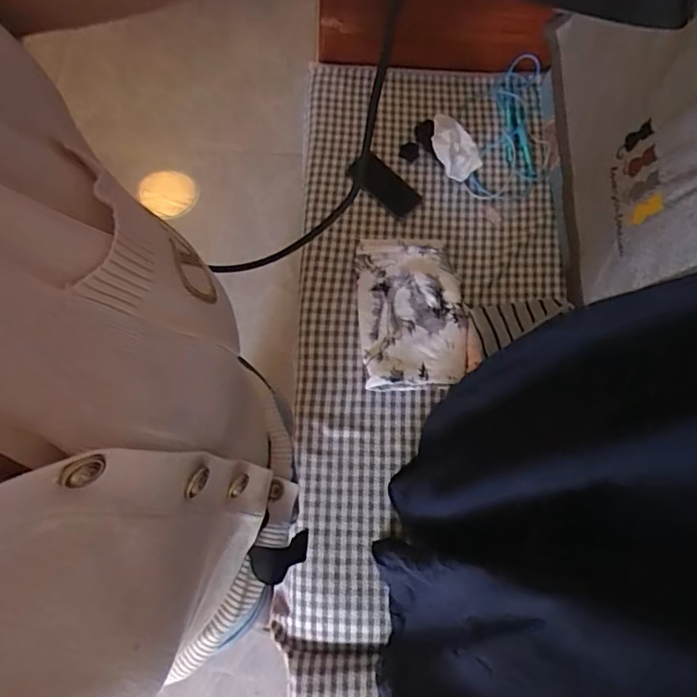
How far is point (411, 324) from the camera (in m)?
1.027
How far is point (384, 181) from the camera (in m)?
1.152
